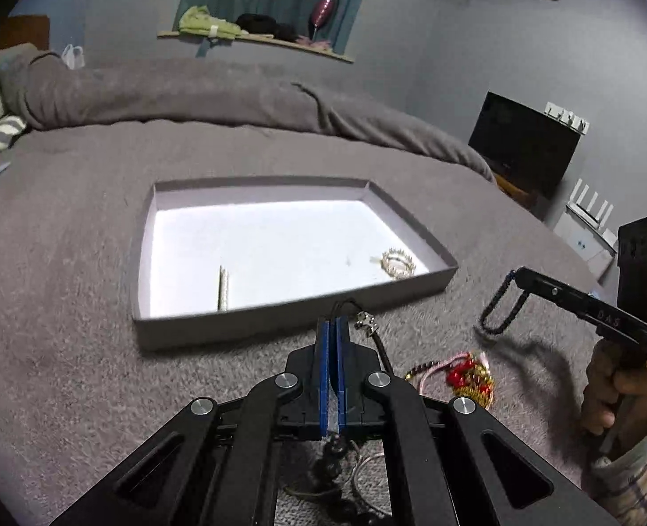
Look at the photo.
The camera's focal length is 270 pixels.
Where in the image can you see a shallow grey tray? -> (x=245, y=321)
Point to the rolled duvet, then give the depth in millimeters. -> (x=200, y=96), 540 millimeters
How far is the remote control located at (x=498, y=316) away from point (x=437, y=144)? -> Not in frame.
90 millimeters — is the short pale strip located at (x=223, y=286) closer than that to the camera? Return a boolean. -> False
